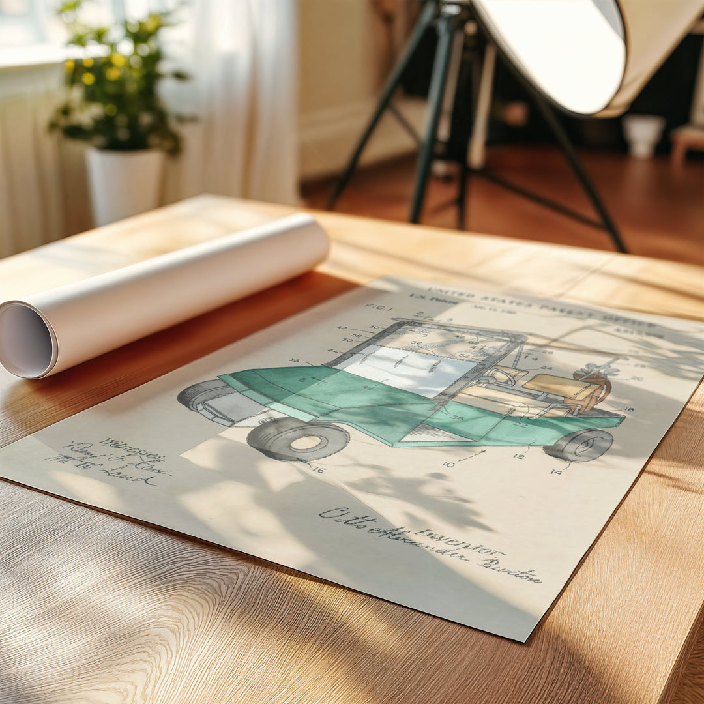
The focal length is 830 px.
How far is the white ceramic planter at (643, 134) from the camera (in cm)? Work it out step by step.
Endpoints: (643, 115), (643, 159)
Physical size ≈ 22.2 cm
Size in pixels = 159 - 115 = 44 px
Distance = focal length · physical size / size in pixels = 830 · 22.2 / 44 = 418.8 cm
